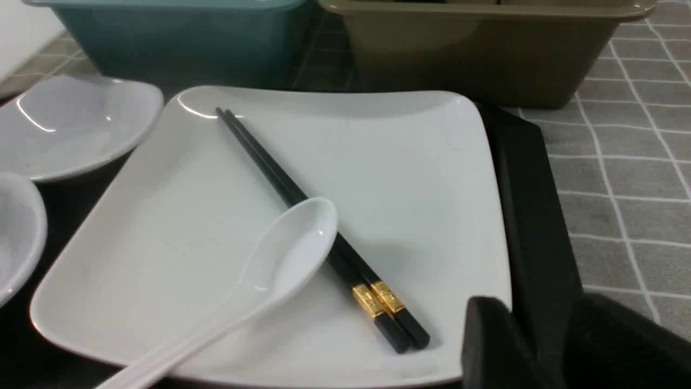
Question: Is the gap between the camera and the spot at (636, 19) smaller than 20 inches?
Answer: yes

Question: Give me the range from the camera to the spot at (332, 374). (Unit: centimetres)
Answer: ~22.7 centimetres

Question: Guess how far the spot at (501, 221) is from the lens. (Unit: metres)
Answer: ~0.264 metres

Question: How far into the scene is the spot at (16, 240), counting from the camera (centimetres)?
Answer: ~27.7 centimetres

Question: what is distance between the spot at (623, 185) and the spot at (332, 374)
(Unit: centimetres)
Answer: ~22.6 centimetres

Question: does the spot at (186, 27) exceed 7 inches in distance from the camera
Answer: yes

